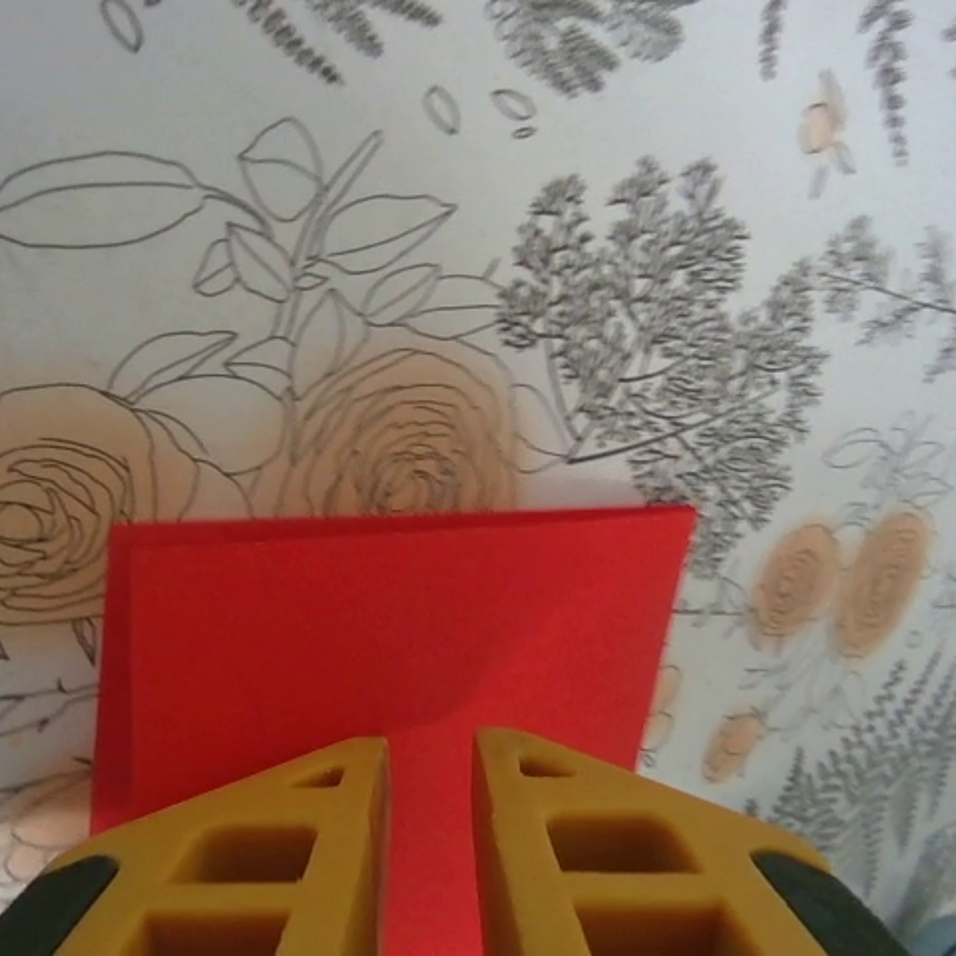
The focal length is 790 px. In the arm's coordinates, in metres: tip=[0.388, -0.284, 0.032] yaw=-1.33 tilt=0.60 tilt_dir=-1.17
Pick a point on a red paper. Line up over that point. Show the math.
Red paper: at (267, 642)
Spot straight below the gripper: (388, 727)
Offset right in the image: about -0.014 m
Offset up in the image: about 0.017 m
Image right, in the arm's axes = (cos(yaw), sin(yaw)) = (cos(-1.33), sin(-1.33)) = (0.238, -0.971)
Image up, in the arm's axes = (-sin(yaw), cos(yaw)) = (0.971, 0.238)
Move = offset right * image right + offset up * image up = -0.014 * (0.238, -0.971) + 0.017 * (0.971, 0.238) = (0.013, 0.018) m
Goal = tip + move = (0.388, -0.284) + (0.013, 0.018) = (0.401, -0.266) m
Length of the move = sqrt(0.013^2 + 0.018^2) = 0.022 m
Lined up before the move (within 0.02 m)? 0.022 >= 0.02, so no
